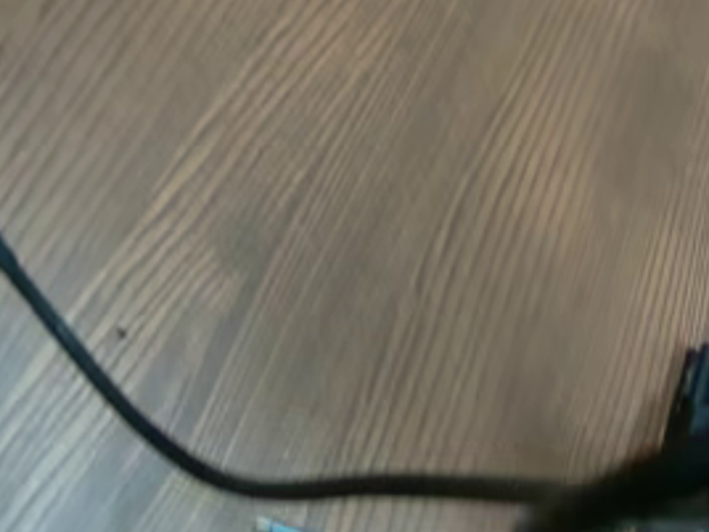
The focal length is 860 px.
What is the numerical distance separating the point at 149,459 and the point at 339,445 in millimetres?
109

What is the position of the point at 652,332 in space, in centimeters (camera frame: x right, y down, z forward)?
(20.8, 4.7, 61.4)

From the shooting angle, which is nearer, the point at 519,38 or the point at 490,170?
the point at 490,170

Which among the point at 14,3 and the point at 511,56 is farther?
the point at 511,56

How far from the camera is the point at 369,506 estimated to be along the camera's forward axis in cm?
48.5

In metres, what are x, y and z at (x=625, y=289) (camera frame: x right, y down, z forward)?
(0.191, 0.017, 0.619)

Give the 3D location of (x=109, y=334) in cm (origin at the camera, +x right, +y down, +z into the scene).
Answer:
(-13.2, 3.7, 45.8)

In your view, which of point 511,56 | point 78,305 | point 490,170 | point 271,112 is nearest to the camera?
point 78,305

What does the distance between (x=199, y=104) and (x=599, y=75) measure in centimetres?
32.8

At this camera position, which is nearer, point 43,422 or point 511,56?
point 43,422

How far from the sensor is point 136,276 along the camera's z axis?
1.560 feet

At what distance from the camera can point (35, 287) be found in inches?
17.69

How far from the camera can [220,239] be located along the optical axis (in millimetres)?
504

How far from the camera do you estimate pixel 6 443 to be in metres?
0.419

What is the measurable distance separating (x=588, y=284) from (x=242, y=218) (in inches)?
9.87

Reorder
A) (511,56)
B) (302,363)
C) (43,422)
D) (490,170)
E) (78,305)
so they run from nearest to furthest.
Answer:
(43,422) < (78,305) < (302,363) < (490,170) < (511,56)

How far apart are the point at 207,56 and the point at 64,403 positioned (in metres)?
0.237

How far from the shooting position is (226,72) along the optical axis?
54.5cm

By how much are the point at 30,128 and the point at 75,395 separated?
15.5 centimetres

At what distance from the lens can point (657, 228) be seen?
652 mm

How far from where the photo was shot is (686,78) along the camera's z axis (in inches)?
28.52

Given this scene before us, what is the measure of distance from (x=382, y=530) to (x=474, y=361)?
12.5cm

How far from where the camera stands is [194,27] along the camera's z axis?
0.547 m
